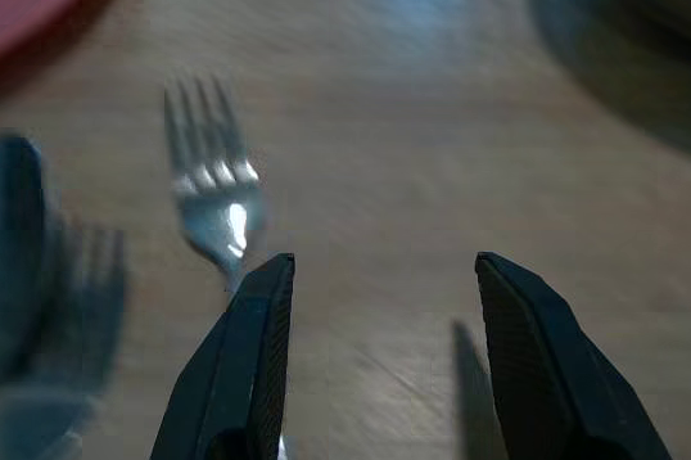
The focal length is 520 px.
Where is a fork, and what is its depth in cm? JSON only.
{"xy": [211, 185], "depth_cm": 14.4}
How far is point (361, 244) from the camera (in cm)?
13.3
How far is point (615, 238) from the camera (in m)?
0.132
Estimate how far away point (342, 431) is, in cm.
10.8
